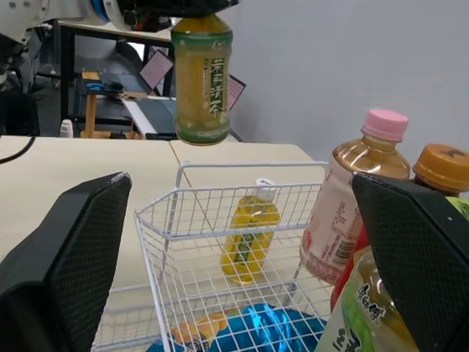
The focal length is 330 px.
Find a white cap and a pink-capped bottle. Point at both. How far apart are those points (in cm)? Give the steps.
White cap: pixel (265, 194), depth ≈ 43.5 cm
Pink-capped bottle: pixel (330, 234), depth ≈ 26.7 cm
Offset across the image ≈ 3.1 cm
Depth offset = 43.5 - 26.7 = 16.8 cm
Straight-line distance = sqrt(offset across the image^2 + depth offset^2) = sqrt(3.1^2 + 16.8^2) = 17.1 cm
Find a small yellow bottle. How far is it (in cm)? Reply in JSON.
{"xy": [245, 250], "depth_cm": 45.2}
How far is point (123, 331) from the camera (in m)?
0.381
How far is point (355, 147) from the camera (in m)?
0.255
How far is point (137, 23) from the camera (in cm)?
31.8
